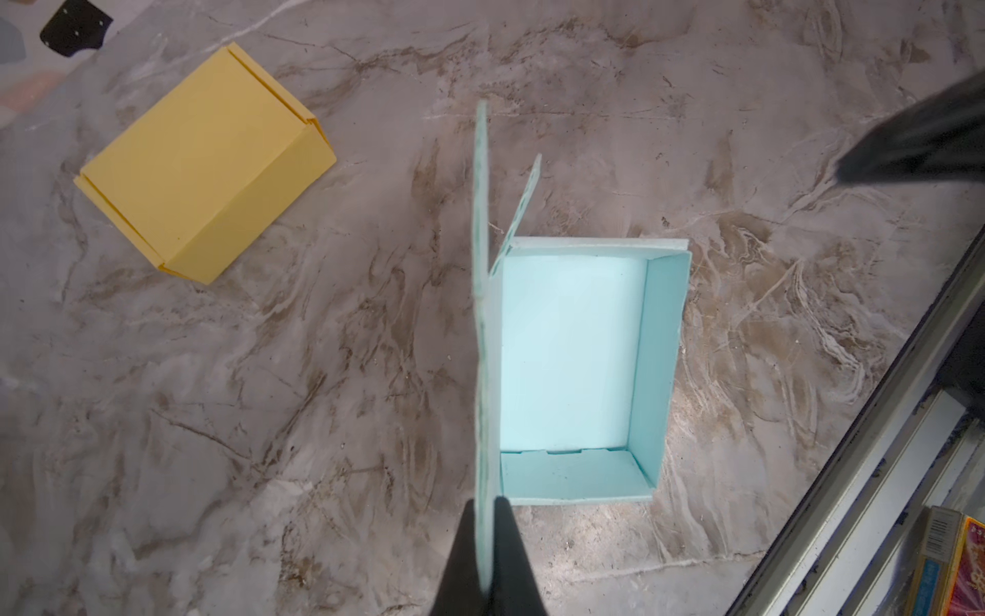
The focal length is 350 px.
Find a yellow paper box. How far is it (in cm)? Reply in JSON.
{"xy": [210, 165], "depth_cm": 26.0}
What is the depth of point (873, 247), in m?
0.291
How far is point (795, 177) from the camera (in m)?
0.302
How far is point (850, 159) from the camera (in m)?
0.073
